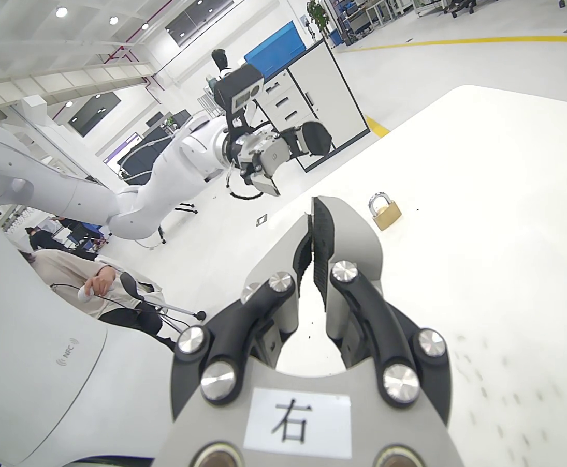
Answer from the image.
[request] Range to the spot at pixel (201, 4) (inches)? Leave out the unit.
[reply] 195.0
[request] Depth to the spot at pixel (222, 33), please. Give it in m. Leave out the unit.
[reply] 5.179
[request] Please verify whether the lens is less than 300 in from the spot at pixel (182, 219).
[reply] yes
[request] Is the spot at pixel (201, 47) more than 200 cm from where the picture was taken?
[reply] yes
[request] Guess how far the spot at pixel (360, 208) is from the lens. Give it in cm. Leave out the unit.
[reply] 47.1
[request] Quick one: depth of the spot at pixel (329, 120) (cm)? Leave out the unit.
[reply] 215.8
